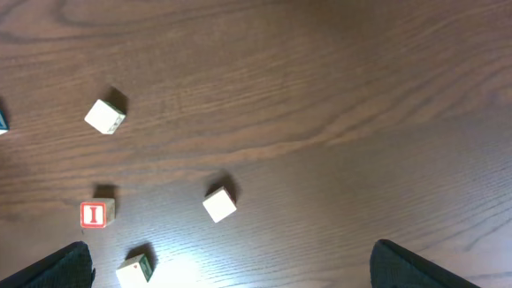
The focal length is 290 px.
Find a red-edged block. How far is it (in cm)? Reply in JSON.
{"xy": [98, 208], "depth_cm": 34.2}
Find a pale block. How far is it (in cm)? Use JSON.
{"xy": [217, 203], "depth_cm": 34.4}
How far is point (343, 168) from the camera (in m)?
0.37
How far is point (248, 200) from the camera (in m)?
0.37
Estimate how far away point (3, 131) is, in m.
0.36
